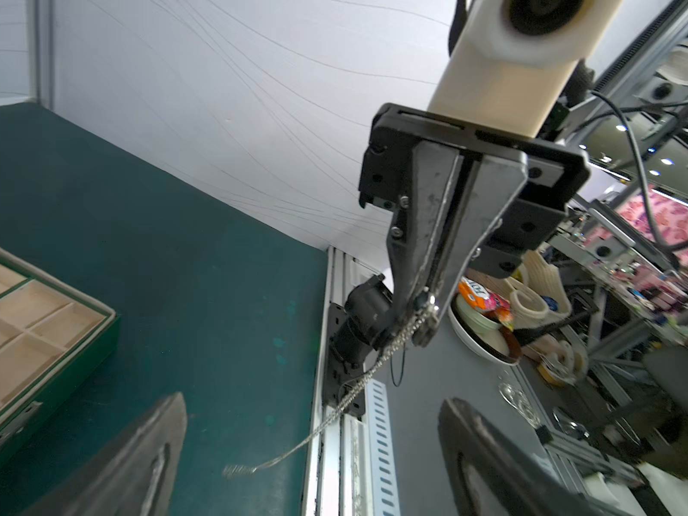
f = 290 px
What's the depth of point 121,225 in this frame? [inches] 17.6
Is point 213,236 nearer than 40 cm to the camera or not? No.
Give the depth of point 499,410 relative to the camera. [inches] 25.1
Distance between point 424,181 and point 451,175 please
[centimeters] 1.2
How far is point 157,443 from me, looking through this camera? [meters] 0.077
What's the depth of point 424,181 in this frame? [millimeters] 129
